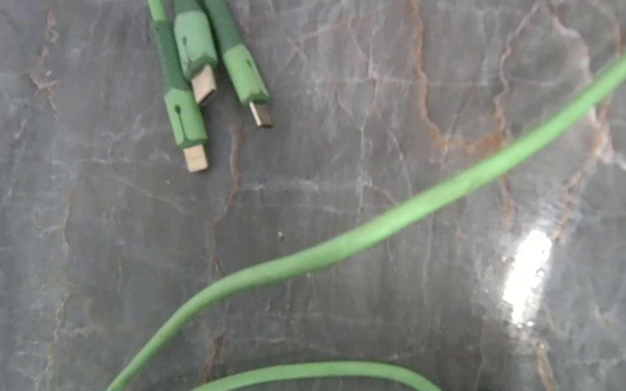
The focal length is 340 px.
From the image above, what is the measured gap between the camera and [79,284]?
0.115m

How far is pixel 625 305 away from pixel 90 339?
158mm

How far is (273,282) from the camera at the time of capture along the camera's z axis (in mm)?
101

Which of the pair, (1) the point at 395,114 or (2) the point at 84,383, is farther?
(2) the point at 84,383

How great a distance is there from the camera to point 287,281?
10.0 centimetres

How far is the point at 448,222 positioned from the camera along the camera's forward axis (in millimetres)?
91

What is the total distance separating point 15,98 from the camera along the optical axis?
117mm

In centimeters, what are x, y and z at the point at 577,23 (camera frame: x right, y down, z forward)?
(6.6, -4.0, 8.4)

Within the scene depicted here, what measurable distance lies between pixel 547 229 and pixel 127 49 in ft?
0.423

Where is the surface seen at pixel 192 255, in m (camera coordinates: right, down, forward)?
(-0.037, 0.018, 0.106)

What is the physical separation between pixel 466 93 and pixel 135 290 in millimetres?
113

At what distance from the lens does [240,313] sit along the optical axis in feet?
0.339

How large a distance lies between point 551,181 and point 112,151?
0.127m

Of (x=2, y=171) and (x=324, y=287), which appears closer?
(x=324, y=287)

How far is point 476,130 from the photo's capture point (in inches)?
3.50

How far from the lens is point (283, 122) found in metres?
0.099

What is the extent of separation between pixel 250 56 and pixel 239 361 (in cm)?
8.5

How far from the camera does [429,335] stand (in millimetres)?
93

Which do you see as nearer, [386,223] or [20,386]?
[386,223]

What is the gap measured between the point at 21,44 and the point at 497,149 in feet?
0.484

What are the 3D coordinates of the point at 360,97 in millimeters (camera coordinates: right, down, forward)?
(13, -25, 94)
